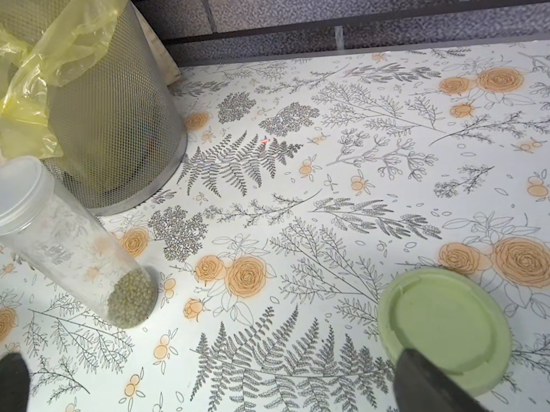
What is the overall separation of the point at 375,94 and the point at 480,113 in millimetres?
107

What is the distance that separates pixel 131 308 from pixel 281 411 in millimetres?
150

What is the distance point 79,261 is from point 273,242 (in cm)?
18.1

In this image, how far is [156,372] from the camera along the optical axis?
0.324 meters

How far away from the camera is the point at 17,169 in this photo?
236mm

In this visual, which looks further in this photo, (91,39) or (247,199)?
(247,199)

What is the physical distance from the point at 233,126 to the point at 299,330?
269 mm

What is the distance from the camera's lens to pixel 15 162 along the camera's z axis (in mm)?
241

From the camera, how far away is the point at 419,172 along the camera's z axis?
390 millimetres

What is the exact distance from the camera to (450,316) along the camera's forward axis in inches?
11.92

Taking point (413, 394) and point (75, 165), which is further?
point (75, 165)

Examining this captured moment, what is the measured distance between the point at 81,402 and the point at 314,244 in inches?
9.74

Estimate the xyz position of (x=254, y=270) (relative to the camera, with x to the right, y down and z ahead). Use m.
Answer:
(-0.022, 0.056, 0.363)

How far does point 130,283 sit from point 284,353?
0.142 meters

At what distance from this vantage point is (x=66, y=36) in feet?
0.871

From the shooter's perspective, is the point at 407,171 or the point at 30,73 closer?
the point at 30,73

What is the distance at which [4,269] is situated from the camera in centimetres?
43.3

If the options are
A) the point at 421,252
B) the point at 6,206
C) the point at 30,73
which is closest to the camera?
the point at 6,206

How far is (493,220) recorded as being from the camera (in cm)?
34.8

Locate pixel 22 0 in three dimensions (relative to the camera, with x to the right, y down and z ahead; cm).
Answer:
(-19.6, -14.9, 24.4)

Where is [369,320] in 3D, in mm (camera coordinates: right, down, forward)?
(69, 81, 320)

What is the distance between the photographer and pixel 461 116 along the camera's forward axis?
0.420m

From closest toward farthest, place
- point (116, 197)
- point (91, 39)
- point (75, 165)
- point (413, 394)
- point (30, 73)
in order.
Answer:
point (413, 394), point (30, 73), point (91, 39), point (75, 165), point (116, 197)
